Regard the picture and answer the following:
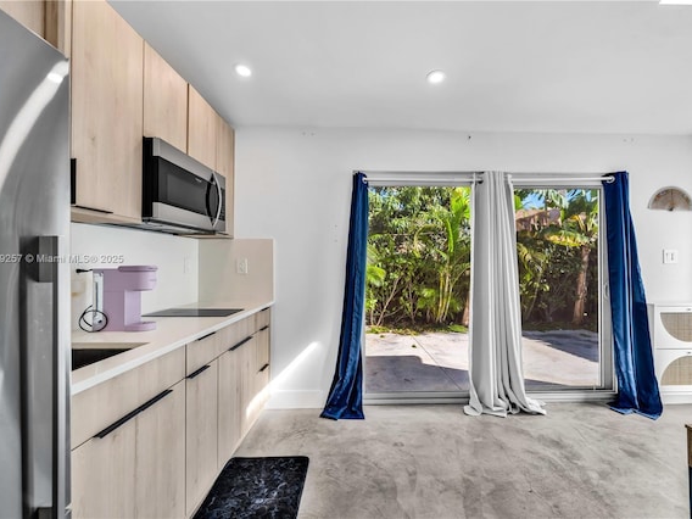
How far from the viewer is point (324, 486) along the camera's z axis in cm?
200

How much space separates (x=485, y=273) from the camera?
2994 millimetres

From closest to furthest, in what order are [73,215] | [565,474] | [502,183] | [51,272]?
[51,272], [73,215], [565,474], [502,183]

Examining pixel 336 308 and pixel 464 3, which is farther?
pixel 336 308

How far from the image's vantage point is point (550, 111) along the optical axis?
2.70 metres

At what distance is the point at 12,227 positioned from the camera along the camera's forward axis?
2.26ft

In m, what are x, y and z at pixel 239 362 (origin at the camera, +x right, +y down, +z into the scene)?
(-0.67, 0.65, 2.31)

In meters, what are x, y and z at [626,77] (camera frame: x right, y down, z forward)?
(1.77, -1.14, 2.23)

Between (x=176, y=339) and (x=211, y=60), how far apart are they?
63.1 inches

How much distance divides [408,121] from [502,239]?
1247 millimetres

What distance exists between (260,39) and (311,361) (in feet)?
7.69

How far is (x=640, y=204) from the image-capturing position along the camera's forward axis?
310cm

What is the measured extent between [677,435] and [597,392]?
627mm

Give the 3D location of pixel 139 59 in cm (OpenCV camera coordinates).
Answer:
(-93, -91, 167)

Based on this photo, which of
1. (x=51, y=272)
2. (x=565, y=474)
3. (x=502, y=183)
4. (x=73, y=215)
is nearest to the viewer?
(x=51, y=272)

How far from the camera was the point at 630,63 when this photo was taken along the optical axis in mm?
2079

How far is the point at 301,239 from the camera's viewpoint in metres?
3.12

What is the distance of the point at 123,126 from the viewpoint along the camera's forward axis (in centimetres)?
157

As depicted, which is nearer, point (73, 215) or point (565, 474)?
point (73, 215)

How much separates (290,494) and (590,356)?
283 centimetres

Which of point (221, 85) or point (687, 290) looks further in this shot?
point (687, 290)

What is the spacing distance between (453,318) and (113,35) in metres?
2.92

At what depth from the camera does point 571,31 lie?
181 cm
